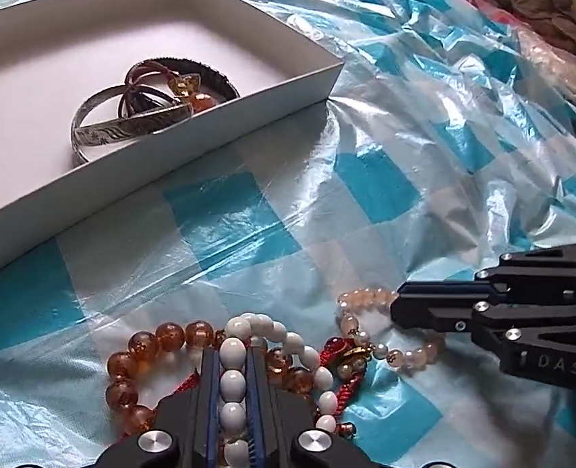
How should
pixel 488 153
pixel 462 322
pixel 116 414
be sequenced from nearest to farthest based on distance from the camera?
pixel 116 414, pixel 462 322, pixel 488 153

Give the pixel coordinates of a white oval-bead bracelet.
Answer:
[233,390]

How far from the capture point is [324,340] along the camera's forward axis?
18.4 cm

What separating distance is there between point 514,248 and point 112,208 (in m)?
0.270

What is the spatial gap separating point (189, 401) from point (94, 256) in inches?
3.96

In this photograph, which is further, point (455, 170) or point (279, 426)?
point (455, 170)

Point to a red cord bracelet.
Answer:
(349, 388)

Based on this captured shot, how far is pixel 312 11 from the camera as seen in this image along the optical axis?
0.432 metres

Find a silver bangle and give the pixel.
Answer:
(127,127)

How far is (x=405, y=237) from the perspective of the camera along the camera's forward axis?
25.5cm

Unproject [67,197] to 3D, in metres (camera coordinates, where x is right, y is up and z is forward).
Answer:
(-0.091, 0.016, 0.155)

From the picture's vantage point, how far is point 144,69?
249mm

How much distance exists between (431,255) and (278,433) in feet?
0.644

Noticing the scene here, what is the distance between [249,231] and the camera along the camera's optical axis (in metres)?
0.209

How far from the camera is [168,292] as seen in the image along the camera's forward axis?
0.559 ft

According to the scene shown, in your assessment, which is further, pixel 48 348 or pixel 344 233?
pixel 344 233

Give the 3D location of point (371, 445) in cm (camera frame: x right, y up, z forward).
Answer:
(3.7, -8.5, 15.3)

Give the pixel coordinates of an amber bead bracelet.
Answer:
(160, 338)

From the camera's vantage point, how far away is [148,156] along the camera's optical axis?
18.6 cm

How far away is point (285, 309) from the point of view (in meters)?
0.187

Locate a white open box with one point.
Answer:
(138, 166)

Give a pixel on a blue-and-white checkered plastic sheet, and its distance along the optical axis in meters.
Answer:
(363,193), 0.264 meters

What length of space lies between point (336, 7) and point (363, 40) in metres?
0.109
